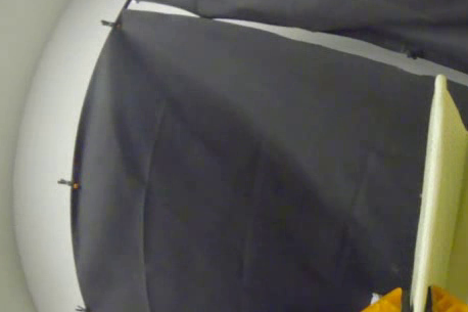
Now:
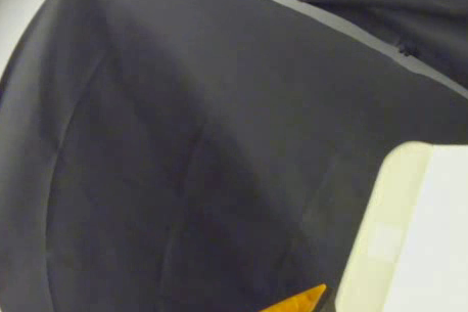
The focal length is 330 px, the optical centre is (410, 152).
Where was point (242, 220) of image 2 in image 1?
[304, 215]
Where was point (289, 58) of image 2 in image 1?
[315, 83]
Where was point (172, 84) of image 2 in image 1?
[226, 120]
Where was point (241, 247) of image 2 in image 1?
[306, 236]
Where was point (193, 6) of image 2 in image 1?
[225, 55]
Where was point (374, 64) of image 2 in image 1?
[387, 73]
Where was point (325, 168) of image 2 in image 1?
[363, 165]
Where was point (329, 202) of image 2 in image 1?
[371, 192]
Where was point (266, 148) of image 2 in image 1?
[312, 157]
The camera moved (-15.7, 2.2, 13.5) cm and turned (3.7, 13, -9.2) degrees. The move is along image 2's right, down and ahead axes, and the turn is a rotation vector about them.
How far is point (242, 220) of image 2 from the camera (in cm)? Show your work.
Match in image 1: (304, 215)
Lens distortion: too large to triangulate
Depth by eye ≈ 67.0 cm
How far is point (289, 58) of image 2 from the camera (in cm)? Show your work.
Match in image 1: (315, 83)
Lens distortion: too large to triangulate
Depth by eye ≈ 72.7 cm
